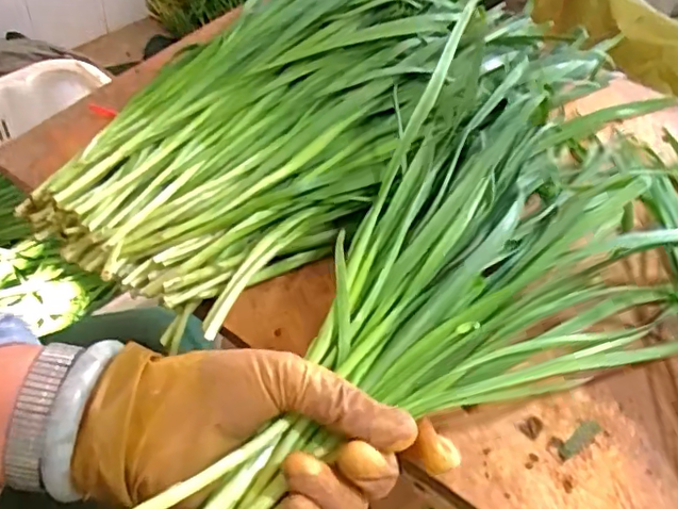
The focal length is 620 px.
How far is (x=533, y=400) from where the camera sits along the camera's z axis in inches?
14.96

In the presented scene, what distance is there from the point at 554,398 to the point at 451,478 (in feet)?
0.28

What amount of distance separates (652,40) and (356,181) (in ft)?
3.24

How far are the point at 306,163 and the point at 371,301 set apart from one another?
0.14 m

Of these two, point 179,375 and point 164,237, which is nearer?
point 179,375

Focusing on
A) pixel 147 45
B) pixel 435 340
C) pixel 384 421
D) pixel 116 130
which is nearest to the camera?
pixel 384 421

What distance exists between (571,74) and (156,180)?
0.40 m

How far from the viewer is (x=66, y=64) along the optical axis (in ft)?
2.83

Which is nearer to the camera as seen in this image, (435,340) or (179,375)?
(179,375)

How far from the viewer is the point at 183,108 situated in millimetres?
417

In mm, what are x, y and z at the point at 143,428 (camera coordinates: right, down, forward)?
(-83, 73, 261)

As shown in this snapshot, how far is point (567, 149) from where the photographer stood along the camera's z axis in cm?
52.2

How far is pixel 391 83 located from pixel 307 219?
146mm

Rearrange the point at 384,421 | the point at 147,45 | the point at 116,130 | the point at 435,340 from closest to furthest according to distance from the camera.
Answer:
the point at 384,421
the point at 435,340
the point at 116,130
the point at 147,45

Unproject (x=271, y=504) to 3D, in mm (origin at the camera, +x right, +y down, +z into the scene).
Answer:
(-28, 101, 260)

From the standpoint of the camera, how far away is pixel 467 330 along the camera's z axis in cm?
30.3

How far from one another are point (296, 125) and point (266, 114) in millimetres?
24

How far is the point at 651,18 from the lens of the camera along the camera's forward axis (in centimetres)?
114.8

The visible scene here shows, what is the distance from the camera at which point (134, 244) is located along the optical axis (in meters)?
0.37

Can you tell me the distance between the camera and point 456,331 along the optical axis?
30.4 cm

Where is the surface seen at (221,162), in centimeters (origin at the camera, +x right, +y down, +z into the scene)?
(-7.9, -6.2, 40.6)

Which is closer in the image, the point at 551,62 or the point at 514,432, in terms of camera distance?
the point at 514,432

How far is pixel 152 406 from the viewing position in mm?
262
